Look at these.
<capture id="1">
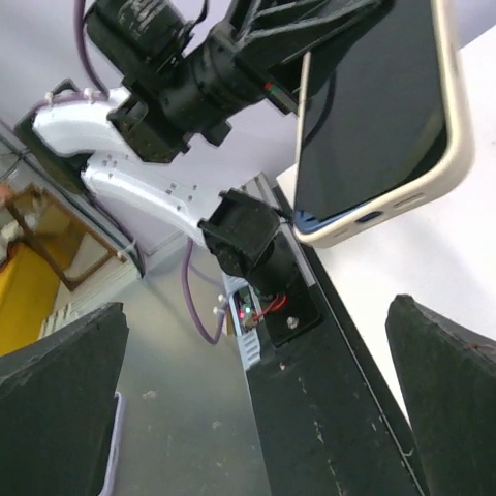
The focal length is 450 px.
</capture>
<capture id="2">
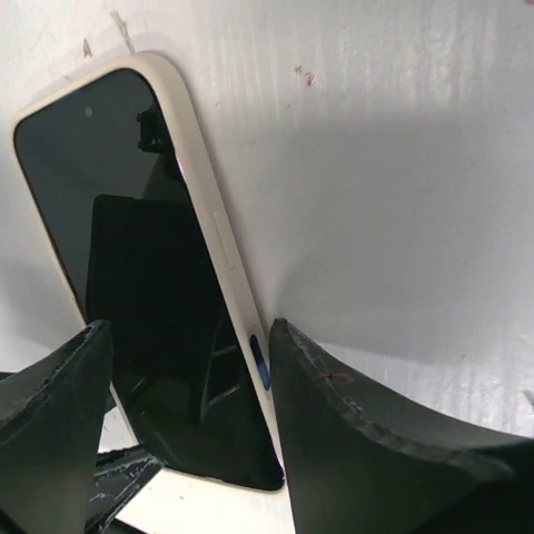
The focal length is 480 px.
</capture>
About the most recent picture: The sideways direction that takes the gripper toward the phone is left.
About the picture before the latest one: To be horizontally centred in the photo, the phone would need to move left.
